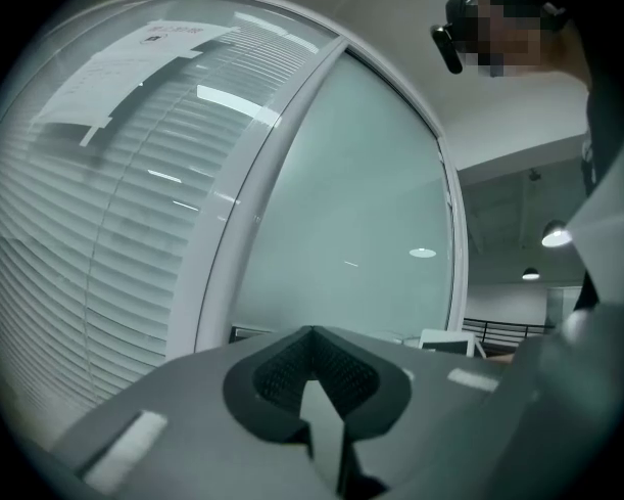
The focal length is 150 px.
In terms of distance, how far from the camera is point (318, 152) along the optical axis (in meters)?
0.277

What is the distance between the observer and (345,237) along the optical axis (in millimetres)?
288

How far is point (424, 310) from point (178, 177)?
65.3 cm

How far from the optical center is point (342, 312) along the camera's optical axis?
27.0 cm

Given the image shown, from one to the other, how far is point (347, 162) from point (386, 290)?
305mm

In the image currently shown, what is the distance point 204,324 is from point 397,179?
1.754ft

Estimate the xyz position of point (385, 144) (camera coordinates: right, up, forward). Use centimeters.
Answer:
(22.6, 32.7, 39.8)

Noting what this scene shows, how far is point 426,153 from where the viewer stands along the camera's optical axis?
56.8 cm

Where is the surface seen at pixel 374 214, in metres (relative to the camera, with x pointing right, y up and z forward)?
(0.141, 0.082, 0.332)

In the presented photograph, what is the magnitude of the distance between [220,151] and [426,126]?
1.179 meters

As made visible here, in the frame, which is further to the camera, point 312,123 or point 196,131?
point 312,123

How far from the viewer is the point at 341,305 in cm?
27.0

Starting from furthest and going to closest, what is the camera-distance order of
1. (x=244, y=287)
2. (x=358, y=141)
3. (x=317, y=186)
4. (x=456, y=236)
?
(x=456, y=236) > (x=358, y=141) > (x=317, y=186) > (x=244, y=287)

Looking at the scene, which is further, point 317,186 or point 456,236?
point 456,236

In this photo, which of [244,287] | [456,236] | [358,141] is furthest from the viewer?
[456,236]

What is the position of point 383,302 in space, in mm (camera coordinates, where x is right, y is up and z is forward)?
(163, -119, 323)

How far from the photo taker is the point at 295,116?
0.218 m

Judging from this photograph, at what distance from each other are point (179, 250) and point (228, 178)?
0.321ft

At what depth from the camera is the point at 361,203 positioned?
315mm

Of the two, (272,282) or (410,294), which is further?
(410,294)

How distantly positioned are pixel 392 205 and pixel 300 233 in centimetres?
27.7

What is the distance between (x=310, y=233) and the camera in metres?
0.255

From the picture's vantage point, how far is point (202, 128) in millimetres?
155
